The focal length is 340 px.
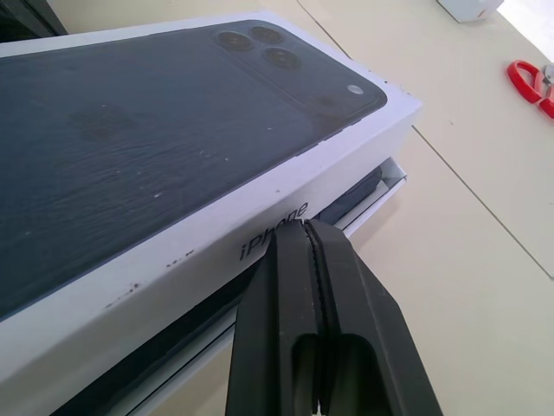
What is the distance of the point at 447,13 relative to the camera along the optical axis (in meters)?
0.424

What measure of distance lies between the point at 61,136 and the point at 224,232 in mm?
49

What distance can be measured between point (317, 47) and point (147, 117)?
0.322 ft

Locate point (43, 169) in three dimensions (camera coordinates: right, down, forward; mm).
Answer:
(-53, -9, 78)

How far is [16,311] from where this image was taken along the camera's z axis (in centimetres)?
6.0

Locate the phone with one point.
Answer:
(355,192)

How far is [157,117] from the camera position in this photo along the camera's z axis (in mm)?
99

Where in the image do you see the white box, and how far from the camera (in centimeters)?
(373,194), 16.1 centimeters

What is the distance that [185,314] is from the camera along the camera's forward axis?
96mm

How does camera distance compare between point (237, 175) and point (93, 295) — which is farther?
point (237, 175)

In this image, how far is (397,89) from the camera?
0.485 ft

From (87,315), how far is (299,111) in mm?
89

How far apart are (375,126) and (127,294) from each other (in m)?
0.098

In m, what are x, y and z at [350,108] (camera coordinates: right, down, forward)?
(0.029, -0.037, 0.128)

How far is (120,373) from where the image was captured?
0.085m

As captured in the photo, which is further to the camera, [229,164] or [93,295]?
[229,164]

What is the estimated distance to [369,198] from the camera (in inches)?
6.22

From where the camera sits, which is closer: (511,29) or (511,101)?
(511,101)

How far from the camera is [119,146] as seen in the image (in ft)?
0.288
